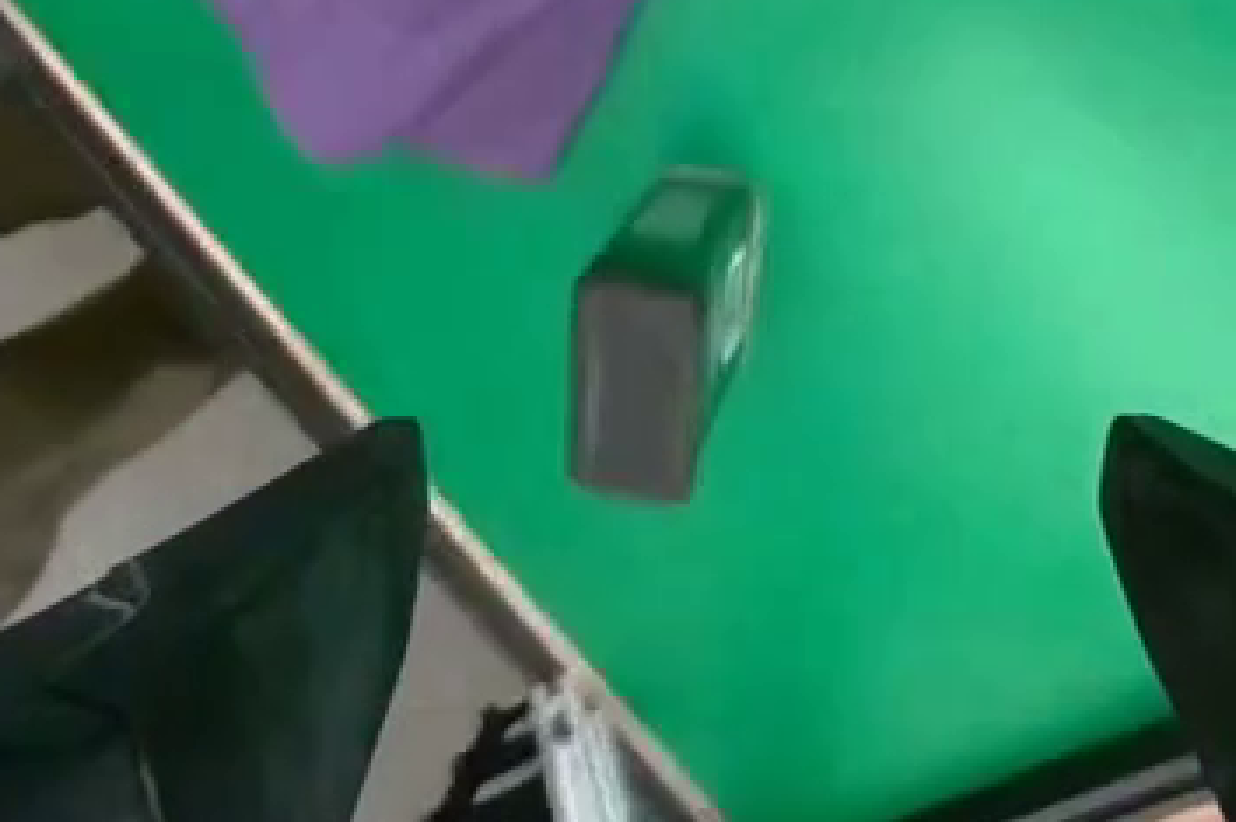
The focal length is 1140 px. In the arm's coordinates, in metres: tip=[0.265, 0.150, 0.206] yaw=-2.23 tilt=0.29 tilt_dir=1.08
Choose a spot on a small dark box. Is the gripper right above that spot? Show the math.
Small dark box: pixel (663, 334)
Spot straight below the gripper: (958, 44)
Offset right in the picture: about -0.052 m
Offset up in the picture: about -0.049 m
Picture right, in the arm's axes = (cos(yaw), sin(yaw)) = (cos(-2.23), sin(-2.23)) = (-0.612, -0.790)
Picture up, in the arm's axes = (-sin(yaw), cos(yaw)) = (0.790, -0.612)
Move = offset right * picture right + offset up * picture up = -0.052 * (-0.612, -0.790) + (-0.049) * (0.790, -0.612) = (-0.007, 0.071) m
Target = tip + move = (0.265, 0.150) + (-0.007, 0.071) = (0.258, 0.221) m
Distance to move = sqrt((-0.007)^2 + 0.071^2) = 0.071 m
Lined up (within 0.02 m)? 0.071 >= 0.02, so no
